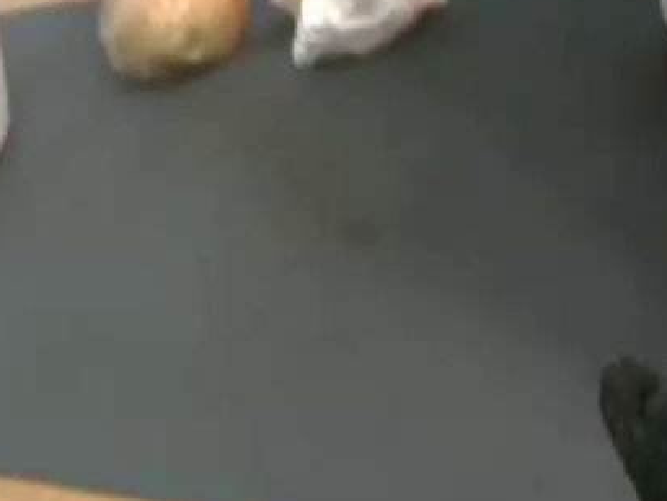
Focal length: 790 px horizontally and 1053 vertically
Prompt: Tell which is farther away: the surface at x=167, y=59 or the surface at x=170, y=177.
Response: the surface at x=167, y=59

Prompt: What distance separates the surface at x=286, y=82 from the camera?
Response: roughly 45.4 cm

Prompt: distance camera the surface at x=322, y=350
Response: roughly 29.2 cm

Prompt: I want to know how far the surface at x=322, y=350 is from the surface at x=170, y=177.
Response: roughly 14.4 cm

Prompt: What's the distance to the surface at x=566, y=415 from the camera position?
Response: roughly 25.6 cm

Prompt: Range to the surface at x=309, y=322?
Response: roughly 30.5 cm

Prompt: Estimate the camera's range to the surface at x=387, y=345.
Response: roughly 29.0 cm

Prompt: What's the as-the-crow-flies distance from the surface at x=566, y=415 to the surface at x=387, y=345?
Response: roughly 6.4 cm

